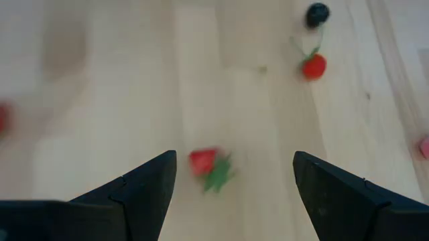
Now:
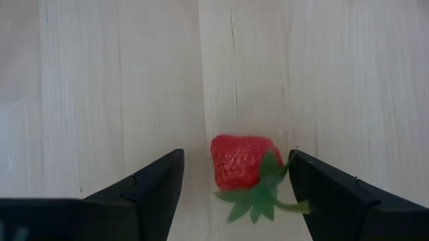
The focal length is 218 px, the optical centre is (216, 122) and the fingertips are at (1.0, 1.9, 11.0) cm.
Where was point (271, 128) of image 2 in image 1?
[226, 143]
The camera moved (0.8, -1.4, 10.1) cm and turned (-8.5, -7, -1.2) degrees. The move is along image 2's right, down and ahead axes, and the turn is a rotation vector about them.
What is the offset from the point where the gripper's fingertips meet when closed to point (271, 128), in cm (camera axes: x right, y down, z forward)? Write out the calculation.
In image 1: (226, 143)
Lens distortion: small
With the camera's turn undone = (226, 143) rotated by (8.5, 7, 1.2) degrees = (253, 111)
Shift in x = 253 - 271 = -18 px
Pixels from centre = 253 - 216 = 37 px
Depth = (focal length * move right - pixels from centre * move ahead) / shift = (218 * 0.8 - 37 * 10.1) / (-18) = (174.4 - 373.7) / (-18) = -199.3 / (-18) = 11.1 cm
Right of the camera = (x - centre x) * depth / focal length = (271 - 216) * 11.1 / 218 = 2.8 cm
Down from the camera = (y - centre y) * depth / focal length = (128 - 122) * 11.1 / 218 = 0.3 cm
From the fingertips = (right, down, depth) - fingertips = (2.8, 0.3, 11.1) - (1.0, 1.9, 11.0) = (1.8, -1.6, 0.1) cm
Would closing now pinch that exact spot? maybe
